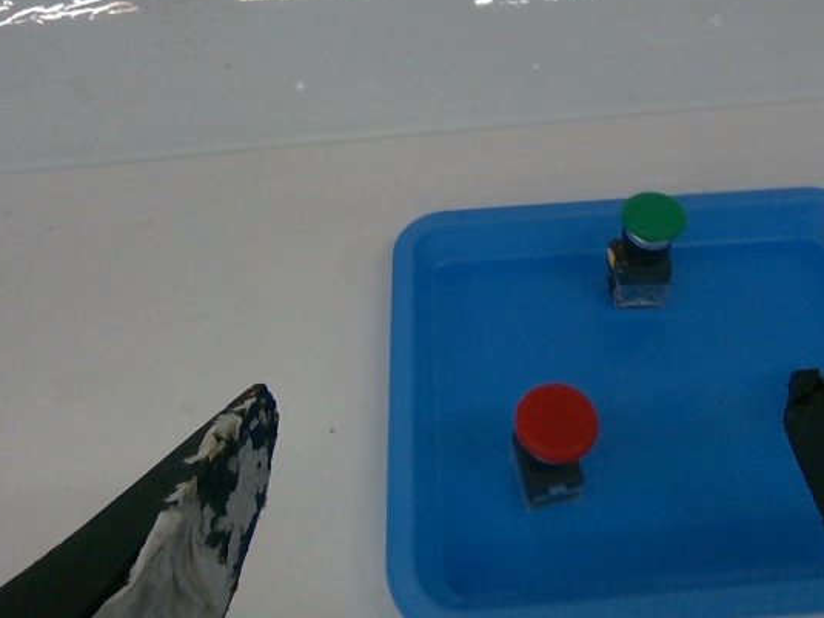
If you index the photo as a matrix with rows counted from the top, does the red button located at (x=555, y=416) sit in an earlier row than the green button located at (x=655, y=218)?
no
Tearing strips off a print of this image starting at its bottom, which of the red button located at (x=555, y=416) or the green button located at (x=655, y=218) is torn away first?
the red button
